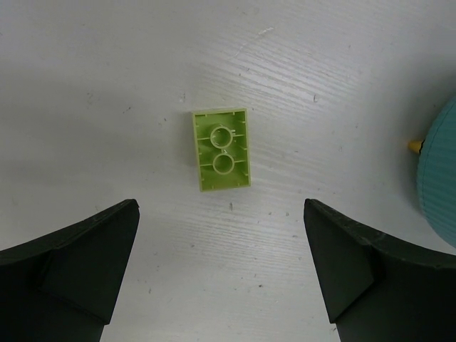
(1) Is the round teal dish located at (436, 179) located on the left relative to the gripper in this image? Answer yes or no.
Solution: no
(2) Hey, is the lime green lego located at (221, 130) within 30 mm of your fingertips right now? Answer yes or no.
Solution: no
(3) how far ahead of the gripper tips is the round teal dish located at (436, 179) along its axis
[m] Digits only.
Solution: 0.029
